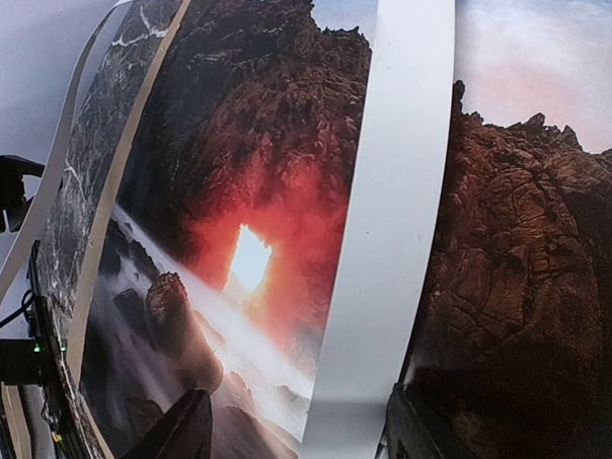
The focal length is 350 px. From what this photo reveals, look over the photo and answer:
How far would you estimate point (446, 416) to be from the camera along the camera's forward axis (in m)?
0.087

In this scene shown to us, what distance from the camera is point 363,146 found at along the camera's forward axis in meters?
0.115

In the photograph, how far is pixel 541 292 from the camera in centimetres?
7.7

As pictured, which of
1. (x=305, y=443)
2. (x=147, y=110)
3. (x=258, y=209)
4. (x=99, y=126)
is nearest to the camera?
(x=305, y=443)

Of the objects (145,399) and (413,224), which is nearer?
(413,224)

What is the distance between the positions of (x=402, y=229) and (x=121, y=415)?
234 millimetres

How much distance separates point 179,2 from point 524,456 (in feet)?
1.129

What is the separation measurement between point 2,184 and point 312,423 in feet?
0.935

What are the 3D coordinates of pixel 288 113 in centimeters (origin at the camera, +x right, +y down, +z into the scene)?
(-0.7, -4.8, 13.8)

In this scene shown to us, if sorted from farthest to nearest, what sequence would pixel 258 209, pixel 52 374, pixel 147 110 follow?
pixel 52 374 > pixel 147 110 > pixel 258 209

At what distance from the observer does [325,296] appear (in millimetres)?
117

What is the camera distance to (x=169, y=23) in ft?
0.777

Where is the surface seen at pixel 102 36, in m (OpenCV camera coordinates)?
(-0.251, -0.240, 0.335)

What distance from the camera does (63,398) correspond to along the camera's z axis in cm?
30.5

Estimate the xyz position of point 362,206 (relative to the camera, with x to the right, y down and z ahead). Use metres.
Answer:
(0.018, -0.008, 0.113)

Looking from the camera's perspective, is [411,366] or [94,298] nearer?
[411,366]

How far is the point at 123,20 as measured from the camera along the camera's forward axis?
0.330m

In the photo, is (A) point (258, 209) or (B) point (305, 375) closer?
(B) point (305, 375)

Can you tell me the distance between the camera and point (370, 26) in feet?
0.388

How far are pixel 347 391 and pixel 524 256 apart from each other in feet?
0.229

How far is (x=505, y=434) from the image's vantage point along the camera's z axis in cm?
7.5

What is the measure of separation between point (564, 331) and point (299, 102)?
0.403 feet

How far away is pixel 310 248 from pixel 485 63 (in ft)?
0.287
